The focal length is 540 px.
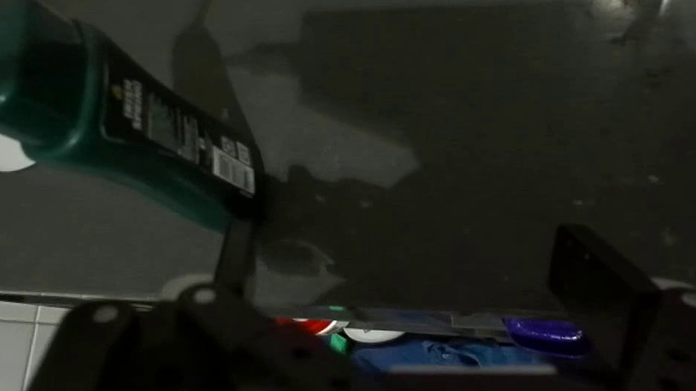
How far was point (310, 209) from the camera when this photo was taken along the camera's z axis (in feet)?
0.81

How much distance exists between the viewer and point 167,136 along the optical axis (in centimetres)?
17.6

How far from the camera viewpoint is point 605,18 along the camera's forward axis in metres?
0.23

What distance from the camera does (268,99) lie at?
27.1 centimetres

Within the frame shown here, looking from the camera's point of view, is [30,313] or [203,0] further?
[30,313]

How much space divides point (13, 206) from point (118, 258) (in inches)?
3.49

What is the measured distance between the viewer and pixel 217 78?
0.935ft

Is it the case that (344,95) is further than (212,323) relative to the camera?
Yes

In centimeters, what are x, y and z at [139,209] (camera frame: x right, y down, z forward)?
(-10.8, 0.8, 27.6)

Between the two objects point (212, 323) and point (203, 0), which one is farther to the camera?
point (203, 0)

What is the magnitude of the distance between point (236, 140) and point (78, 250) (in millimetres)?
119

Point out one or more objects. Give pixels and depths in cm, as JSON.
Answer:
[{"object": "bottle", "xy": [156, 129], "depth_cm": 17.0}]

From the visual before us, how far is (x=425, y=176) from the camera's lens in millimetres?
235

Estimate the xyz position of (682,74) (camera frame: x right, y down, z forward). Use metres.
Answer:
(0.127, -0.047, 0.218)

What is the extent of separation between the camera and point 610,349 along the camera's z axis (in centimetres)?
13.7

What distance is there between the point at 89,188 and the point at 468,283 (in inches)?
8.12

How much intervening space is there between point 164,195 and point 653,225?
0.17 meters

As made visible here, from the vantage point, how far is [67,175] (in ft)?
0.98
